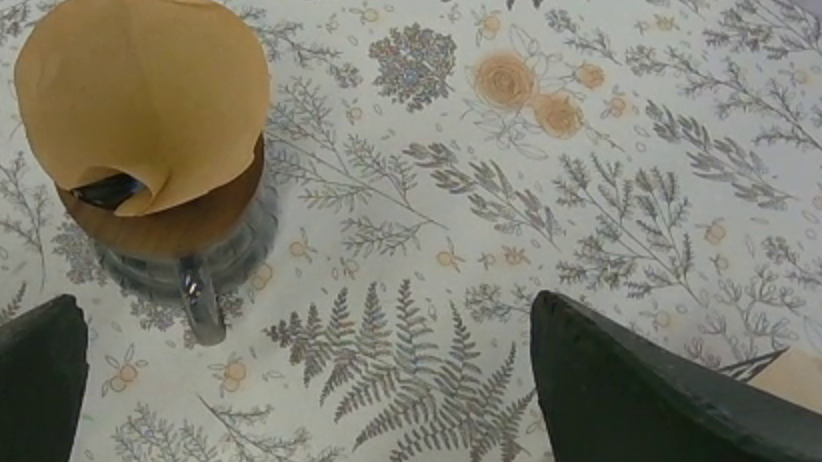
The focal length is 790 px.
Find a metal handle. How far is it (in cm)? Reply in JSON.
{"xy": [193, 275], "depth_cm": 37.4}
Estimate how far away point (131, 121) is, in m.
0.350
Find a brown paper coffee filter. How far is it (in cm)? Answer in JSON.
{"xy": [143, 81], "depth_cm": 34.4}
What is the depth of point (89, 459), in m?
0.427
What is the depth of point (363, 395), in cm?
44.4
